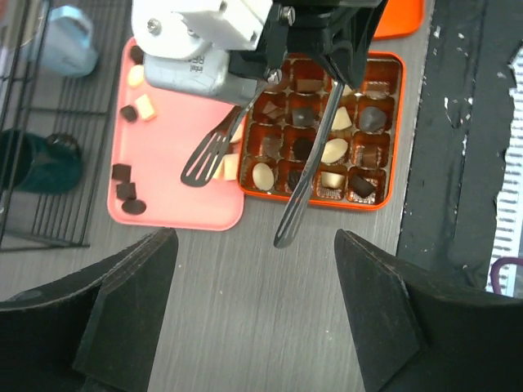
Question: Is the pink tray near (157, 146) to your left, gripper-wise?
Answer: yes

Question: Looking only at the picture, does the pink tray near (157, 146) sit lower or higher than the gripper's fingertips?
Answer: higher

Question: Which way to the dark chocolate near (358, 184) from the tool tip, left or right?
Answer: right

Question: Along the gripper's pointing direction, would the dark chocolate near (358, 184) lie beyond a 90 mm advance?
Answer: yes

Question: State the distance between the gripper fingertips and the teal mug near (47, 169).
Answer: approx. 43.1 cm

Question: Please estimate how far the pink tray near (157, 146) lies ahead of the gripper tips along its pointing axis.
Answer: approx. 29.5 cm

